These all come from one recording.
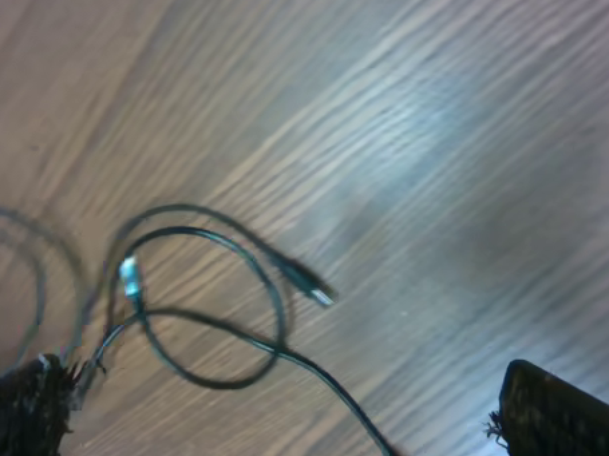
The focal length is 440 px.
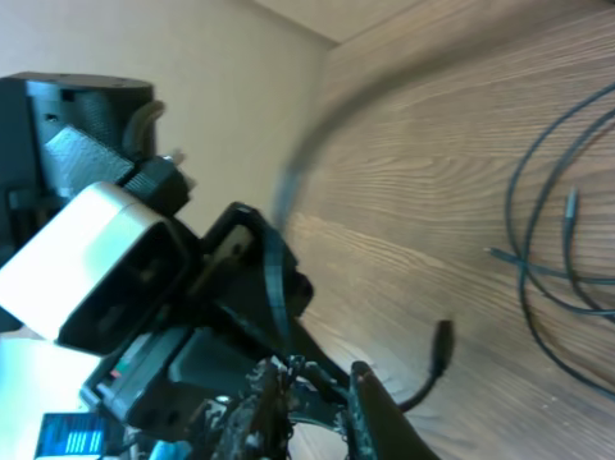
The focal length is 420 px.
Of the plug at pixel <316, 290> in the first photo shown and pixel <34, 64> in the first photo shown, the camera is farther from pixel <34, 64> in the first photo shown.
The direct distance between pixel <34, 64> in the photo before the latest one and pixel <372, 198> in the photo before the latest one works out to 28.6 cm.
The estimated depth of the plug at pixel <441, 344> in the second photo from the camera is 45.8 cm.
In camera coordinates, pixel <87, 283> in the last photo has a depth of 10.7 cm.
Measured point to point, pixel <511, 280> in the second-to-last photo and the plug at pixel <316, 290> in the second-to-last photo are 11.6 cm apart.
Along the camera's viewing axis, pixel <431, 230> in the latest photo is 51.1 cm out.
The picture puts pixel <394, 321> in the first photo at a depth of 27.5 cm.
